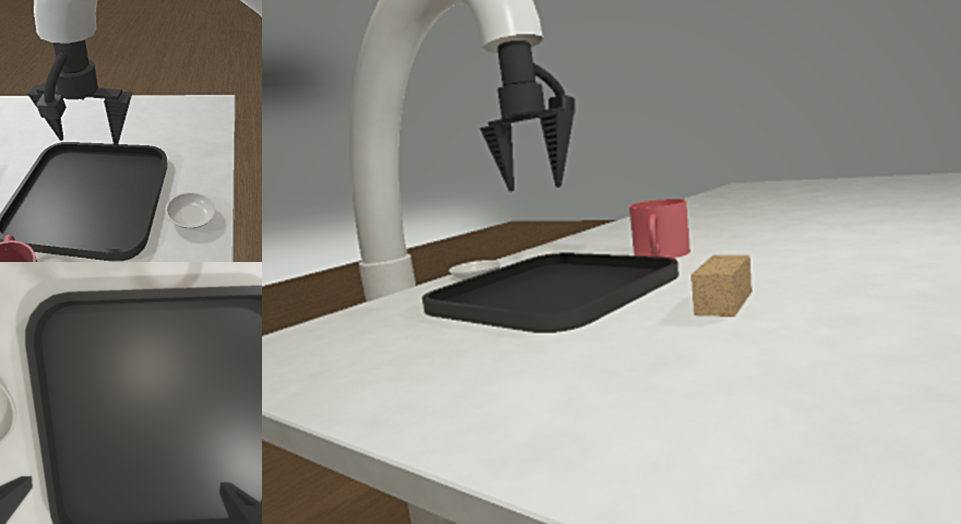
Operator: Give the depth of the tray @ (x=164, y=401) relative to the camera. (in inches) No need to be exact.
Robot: approx. 9in
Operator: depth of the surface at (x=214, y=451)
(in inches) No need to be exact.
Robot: approx. 9in
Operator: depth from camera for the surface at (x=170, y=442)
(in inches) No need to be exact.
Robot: approx. 9in
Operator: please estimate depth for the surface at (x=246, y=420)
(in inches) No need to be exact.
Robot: approx. 9in
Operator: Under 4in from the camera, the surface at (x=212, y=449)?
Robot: no
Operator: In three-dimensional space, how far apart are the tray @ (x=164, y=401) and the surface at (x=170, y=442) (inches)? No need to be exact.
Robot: approx. 2in
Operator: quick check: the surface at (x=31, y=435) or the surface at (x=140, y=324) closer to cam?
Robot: the surface at (x=140, y=324)
